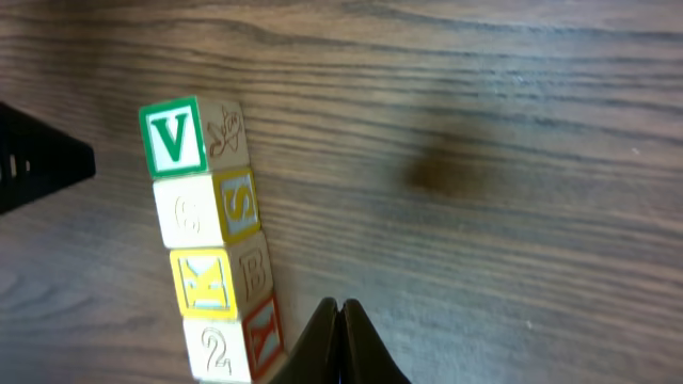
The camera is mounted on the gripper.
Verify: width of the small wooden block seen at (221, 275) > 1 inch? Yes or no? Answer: yes
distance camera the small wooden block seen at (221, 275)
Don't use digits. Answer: five inches
